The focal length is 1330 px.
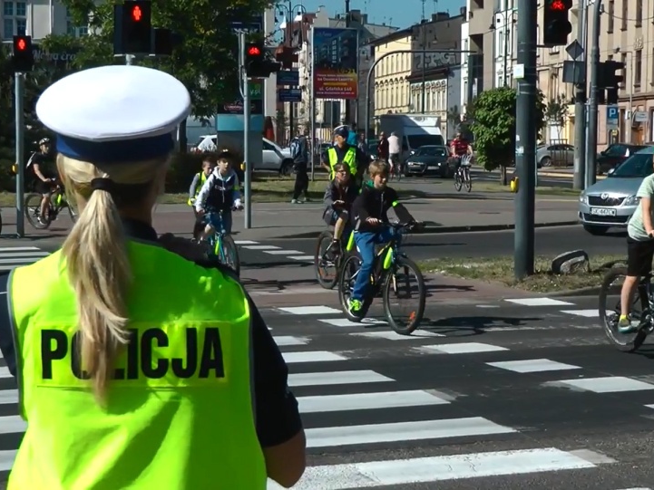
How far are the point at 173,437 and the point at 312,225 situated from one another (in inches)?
910

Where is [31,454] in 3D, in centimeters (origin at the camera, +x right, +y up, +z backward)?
(-50, -35, -225)

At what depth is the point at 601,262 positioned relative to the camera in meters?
17.8

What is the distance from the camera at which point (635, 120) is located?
6228 cm

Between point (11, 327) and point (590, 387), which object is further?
point (590, 387)

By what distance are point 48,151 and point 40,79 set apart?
12.4m

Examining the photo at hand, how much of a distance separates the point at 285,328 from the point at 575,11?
63408 mm

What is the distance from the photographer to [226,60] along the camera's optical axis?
36.7 meters

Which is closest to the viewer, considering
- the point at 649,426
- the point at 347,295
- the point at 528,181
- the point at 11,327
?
the point at 11,327

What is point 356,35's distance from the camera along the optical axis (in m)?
66.4

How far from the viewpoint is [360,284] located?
12.3m

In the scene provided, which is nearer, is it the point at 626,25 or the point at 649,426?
the point at 649,426

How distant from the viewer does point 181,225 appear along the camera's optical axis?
83.5 feet

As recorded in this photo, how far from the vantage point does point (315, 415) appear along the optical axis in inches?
316

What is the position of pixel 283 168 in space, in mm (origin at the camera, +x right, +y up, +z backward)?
(-1639, 2869, -50209)

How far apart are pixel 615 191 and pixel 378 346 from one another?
13322 millimetres

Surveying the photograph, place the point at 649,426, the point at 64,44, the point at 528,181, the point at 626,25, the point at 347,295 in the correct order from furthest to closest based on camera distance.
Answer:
the point at 626,25 > the point at 64,44 > the point at 528,181 > the point at 347,295 > the point at 649,426

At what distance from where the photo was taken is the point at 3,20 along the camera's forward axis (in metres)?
61.2

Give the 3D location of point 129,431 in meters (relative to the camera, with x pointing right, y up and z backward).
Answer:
(-0.32, -0.30, -2.16)

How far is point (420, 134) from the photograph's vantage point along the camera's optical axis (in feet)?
205

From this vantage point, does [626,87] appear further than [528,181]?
Yes

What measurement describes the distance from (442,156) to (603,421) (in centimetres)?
4599

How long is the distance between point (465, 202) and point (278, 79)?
12.0 meters
